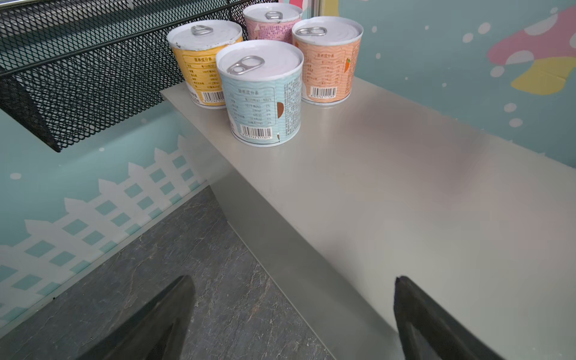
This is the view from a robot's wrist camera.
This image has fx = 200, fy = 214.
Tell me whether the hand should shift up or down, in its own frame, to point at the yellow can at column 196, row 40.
Up.
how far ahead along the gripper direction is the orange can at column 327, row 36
18.3 cm.
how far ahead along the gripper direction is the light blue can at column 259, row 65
12.2 cm.
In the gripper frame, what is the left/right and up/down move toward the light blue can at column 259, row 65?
Left: 2.4 cm, up: 8.8 cm.
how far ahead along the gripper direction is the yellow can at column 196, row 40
17.6 cm.
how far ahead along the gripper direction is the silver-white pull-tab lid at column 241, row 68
12.0 cm.
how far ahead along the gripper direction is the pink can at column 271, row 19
23.0 cm.
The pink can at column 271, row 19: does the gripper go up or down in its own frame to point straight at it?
Up.
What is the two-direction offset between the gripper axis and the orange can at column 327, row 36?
Right: 3.9 cm, up: 11.3 cm.
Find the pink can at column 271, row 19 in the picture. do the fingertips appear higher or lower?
Lower.
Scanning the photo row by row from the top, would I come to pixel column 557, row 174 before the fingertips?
Yes.
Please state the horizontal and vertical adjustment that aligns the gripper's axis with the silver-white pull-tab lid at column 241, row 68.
Left: 3.9 cm, up: 8.6 cm.
